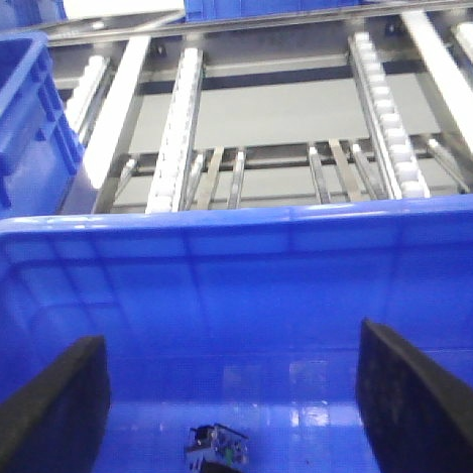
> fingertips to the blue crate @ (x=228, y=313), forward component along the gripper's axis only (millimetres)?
243 mm
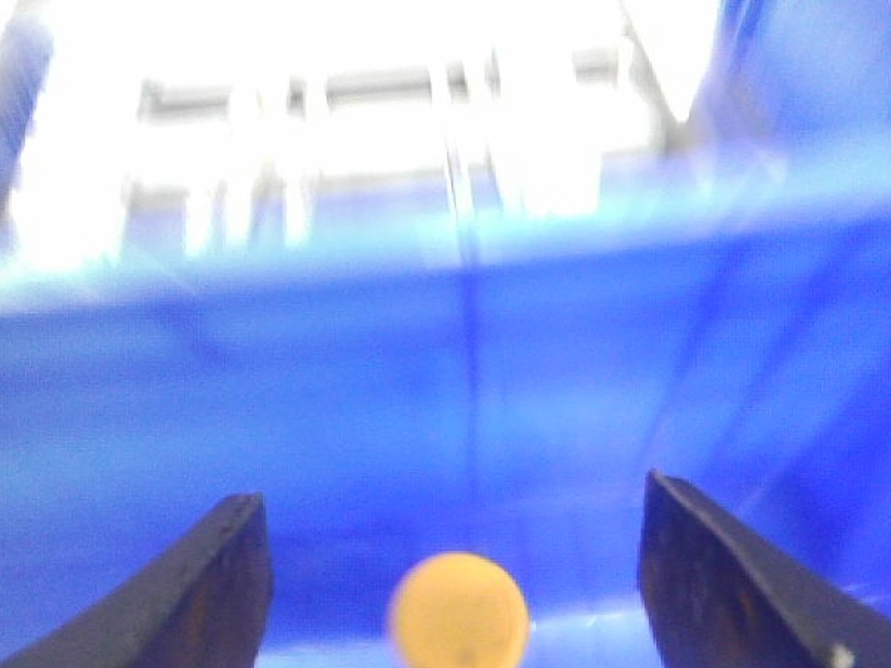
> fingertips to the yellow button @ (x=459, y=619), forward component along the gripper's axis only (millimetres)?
87 mm
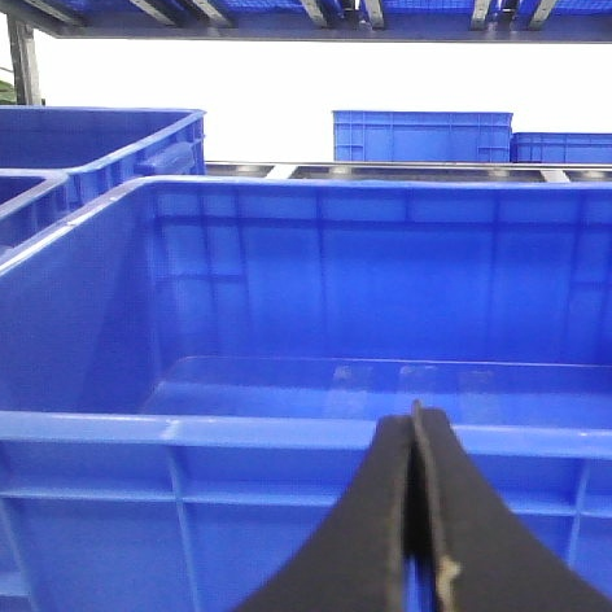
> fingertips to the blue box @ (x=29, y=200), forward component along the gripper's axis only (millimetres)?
341 mm
